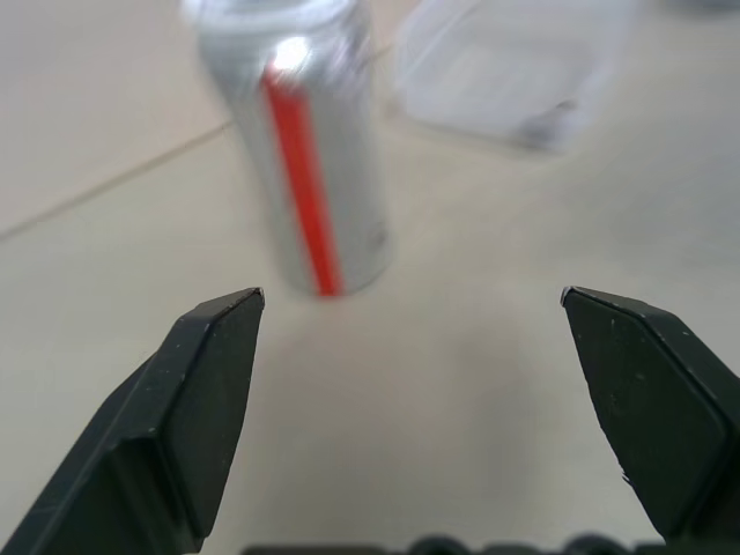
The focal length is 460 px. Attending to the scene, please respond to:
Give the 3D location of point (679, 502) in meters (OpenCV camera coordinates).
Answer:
(0.046, 0.033, 0.067)

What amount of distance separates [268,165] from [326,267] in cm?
4.3

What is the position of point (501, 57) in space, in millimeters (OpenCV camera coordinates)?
(76, -128, 261)

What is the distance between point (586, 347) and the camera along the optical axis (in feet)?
0.31

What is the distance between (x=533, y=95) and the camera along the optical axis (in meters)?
0.23

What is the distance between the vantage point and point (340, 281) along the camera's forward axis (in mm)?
170

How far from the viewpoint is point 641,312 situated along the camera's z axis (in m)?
0.08

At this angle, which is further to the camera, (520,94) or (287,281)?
(520,94)

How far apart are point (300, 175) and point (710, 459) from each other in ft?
0.37

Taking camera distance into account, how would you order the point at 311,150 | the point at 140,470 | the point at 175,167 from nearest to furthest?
the point at 140,470, the point at 311,150, the point at 175,167

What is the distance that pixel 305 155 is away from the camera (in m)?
0.13

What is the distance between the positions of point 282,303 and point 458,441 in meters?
0.09

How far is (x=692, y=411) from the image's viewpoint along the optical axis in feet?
0.21

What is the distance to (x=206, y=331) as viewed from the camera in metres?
0.07

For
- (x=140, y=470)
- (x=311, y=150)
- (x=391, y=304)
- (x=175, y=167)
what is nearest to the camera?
(x=140, y=470)

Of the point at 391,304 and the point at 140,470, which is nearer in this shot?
the point at 140,470

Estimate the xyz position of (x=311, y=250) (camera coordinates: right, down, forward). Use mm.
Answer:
(-20, -10, 157)

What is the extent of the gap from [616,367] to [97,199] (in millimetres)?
230

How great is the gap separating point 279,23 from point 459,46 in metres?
0.19

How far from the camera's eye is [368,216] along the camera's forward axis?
15.7 cm

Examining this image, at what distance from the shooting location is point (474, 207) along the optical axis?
19.3 cm

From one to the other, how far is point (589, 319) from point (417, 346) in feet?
0.21

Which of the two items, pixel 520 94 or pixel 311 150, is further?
pixel 520 94
